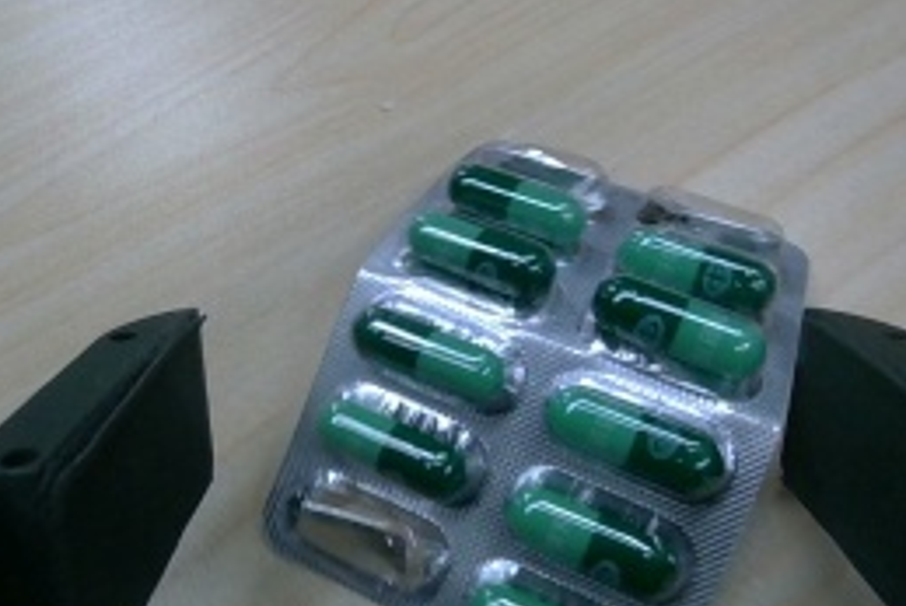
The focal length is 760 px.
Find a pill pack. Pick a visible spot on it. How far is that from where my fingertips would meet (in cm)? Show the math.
Where the fingertips would meet: at (502, 345), depth ≈ 11.4 cm
Pill pack: at (536, 436), depth ≈ 10.3 cm
Ahead = object depth - fingertip depth = 10.3 - 11.4 = -1.1 cm
Right of the fingertips ≈ 0.4 cm
Down from the fingertips ≈ 1.2 cm
Distance = √(ahead² + right² + down²) = √((-1.1)² + 0.4² + 1.2²) = 1.7 cm
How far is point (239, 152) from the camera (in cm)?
14.8
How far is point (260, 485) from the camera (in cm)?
11.4
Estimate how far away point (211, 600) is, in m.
0.106
